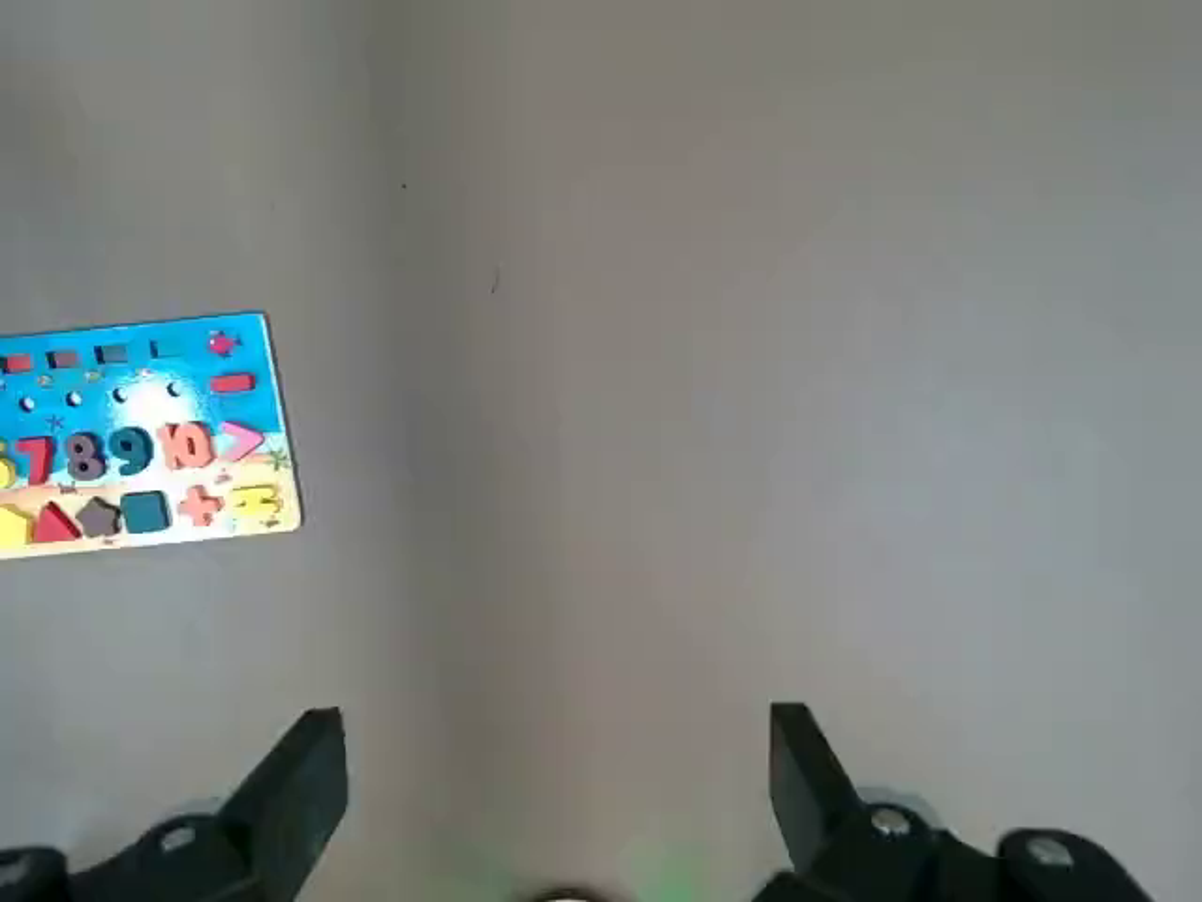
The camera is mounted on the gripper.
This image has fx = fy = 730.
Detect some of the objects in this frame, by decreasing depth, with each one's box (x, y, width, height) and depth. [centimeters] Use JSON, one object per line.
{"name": "yellow puzzle piece", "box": [0, 505, 34, 44], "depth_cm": 60.2}
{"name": "red triangle piece", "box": [34, 502, 47, 41], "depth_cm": 60.1}
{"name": "dark blue square piece", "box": [120, 490, 51, 44], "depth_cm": 59.8}
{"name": "yellow puzzle piece", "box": [231, 485, 53, 32], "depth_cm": 59.7}
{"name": "red number puzzle piece", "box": [17, 436, 37, 49], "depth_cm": 58.9}
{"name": "colorful number puzzle board", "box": [0, 314, 300, 246], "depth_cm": 58.7}

